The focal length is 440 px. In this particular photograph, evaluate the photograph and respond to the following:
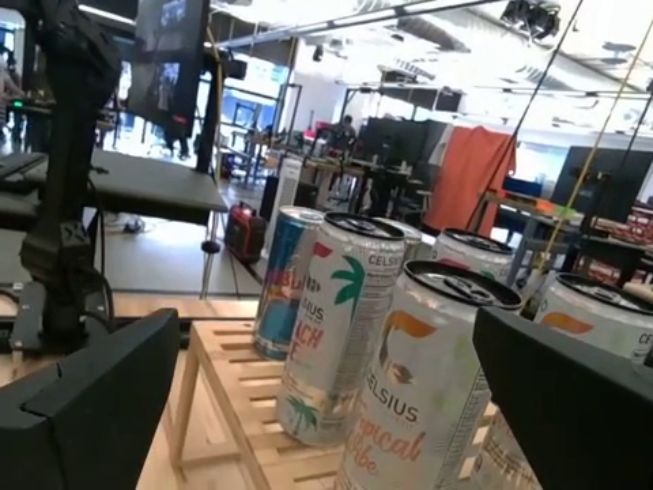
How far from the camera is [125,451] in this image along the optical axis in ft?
0.251

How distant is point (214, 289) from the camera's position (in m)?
2.990

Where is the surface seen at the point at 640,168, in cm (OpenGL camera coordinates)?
(162.9, 40.2, -242.5)

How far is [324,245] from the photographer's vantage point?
11.02 inches

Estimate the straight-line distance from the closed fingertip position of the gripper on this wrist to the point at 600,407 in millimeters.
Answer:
56

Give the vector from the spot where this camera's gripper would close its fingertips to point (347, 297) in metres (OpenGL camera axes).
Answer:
(0.011, -0.013, -0.167)

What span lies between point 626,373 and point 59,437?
86mm

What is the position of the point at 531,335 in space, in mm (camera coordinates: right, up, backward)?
(40, -18, -89)

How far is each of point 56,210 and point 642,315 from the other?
23.66 inches

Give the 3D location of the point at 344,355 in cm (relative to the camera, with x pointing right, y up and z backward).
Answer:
(1.1, -7.2, -28.7)

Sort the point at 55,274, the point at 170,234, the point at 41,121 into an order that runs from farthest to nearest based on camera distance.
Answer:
the point at 170,234
the point at 41,121
the point at 55,274

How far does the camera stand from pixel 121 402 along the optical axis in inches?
2.95

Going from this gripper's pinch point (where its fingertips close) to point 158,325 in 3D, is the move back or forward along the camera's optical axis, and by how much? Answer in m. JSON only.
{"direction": "back", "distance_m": 0.019}

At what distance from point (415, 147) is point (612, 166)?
7.722 feet

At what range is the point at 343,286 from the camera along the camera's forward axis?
275 mm

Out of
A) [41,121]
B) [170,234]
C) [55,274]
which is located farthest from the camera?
[170,234]

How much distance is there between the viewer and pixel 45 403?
2.29 inches

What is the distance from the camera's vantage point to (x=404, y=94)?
5.552 metres

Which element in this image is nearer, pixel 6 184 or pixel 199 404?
pixel 199 404

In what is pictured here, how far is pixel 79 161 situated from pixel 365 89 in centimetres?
528.6

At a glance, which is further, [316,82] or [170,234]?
[316,82]

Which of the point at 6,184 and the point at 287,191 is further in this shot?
the point at 287,191

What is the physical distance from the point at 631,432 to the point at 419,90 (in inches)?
232.67

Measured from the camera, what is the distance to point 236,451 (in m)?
0.504

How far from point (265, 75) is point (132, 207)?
15.475 feet

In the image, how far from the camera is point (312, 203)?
15.931 ft

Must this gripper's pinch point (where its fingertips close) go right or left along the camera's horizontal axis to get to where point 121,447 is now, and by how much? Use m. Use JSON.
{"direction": "left", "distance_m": 0.038}
